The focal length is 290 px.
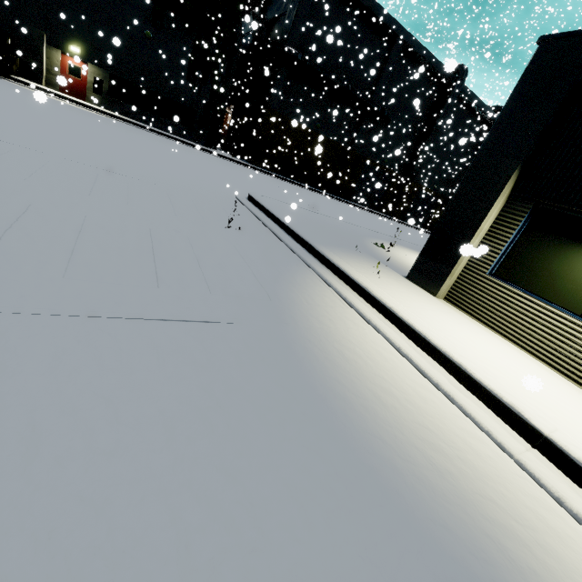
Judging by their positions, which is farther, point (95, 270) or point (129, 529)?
point (95, 270)

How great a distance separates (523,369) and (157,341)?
4941 mm

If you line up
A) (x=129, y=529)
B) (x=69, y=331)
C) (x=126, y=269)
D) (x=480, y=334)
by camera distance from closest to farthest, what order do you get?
(x=129, y=529), (x=69, y=331), (x=126, y=269), (x=480, y=334)

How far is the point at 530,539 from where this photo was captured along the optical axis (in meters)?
2.03

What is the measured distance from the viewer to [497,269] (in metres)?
5.71

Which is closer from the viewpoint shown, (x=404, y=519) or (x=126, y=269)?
(x=404, y=519)

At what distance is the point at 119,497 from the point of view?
4.59 ft

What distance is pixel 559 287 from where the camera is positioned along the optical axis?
16.1 ft

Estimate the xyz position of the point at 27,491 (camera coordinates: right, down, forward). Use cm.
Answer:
(-118, 90, 130)

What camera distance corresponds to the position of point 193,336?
265cm

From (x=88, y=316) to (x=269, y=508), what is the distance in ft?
6.60

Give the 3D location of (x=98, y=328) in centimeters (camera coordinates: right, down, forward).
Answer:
(-153, 30, 232)

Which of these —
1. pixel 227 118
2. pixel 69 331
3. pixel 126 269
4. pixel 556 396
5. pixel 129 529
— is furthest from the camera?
pixel 227 118

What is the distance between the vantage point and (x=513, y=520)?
2.12m

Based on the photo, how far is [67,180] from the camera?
5.18 m

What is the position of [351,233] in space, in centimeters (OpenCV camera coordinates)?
(220, -210, 1057)

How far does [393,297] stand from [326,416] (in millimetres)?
3268

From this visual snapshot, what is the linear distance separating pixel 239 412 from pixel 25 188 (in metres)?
4.70

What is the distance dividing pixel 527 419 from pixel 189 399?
131 inches

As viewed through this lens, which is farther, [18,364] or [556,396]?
[556,396]

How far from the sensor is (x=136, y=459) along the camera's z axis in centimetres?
158

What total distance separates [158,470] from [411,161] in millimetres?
41053

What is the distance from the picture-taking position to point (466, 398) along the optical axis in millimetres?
3299
